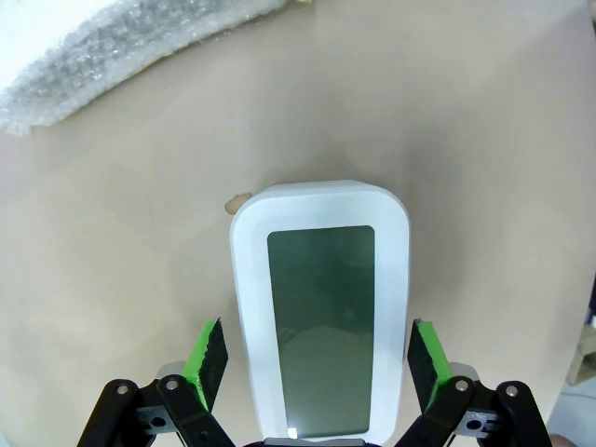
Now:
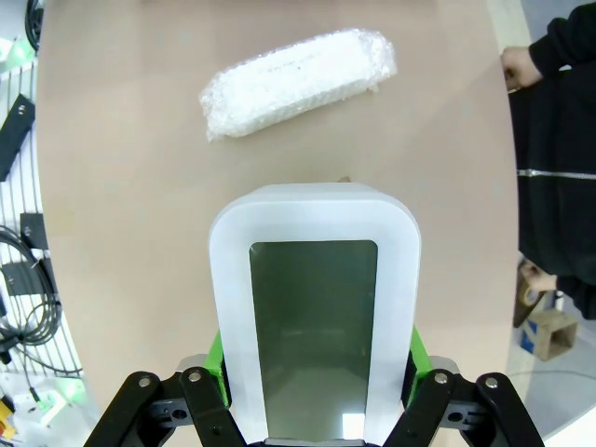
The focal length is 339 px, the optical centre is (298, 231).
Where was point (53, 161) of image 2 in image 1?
out of view
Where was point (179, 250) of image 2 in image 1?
[18, 294]
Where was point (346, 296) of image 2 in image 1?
moved
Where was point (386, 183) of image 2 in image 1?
hidden
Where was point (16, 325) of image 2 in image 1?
out of view
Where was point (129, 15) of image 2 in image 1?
out of view
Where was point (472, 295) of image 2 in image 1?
hidden
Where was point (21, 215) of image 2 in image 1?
out of view
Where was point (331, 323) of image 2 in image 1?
moved
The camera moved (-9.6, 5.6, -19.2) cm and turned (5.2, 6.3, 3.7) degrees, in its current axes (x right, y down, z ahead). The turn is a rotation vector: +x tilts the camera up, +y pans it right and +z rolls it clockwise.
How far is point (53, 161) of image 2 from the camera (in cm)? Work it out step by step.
In image 1: out of view, so can't triangulate
Estimated depth ≈ 31.7 cm
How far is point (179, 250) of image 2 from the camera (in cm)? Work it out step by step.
In image 1: (18, 294)
Lens distortion: too large to triangulate
Estimated depth ≈ 34.9 cm
